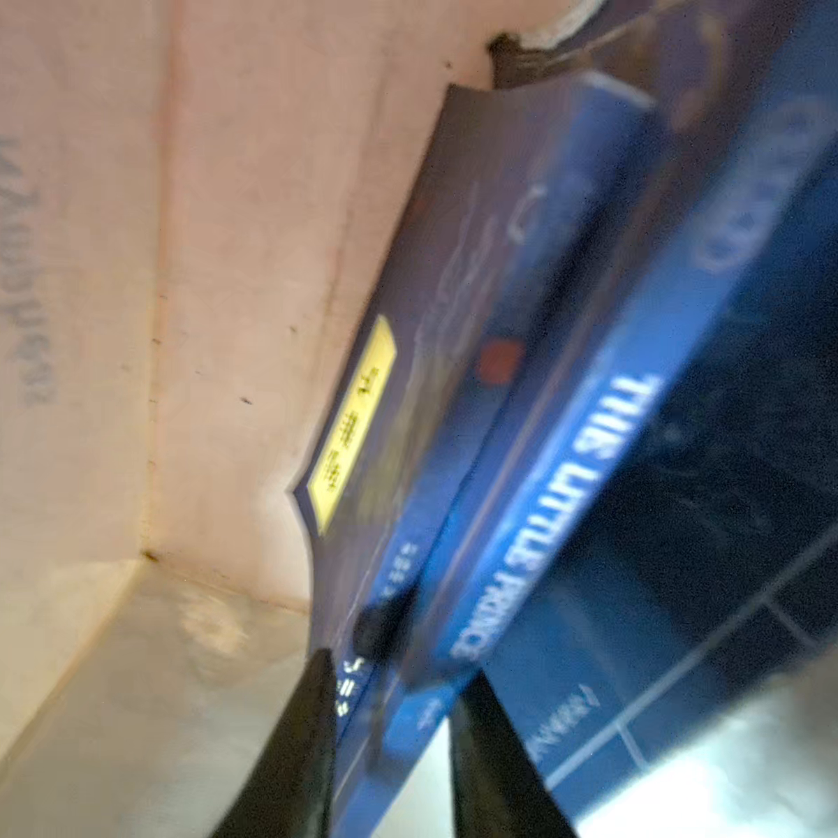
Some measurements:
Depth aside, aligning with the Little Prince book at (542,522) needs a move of two centimetres to the right and five centimetres up.
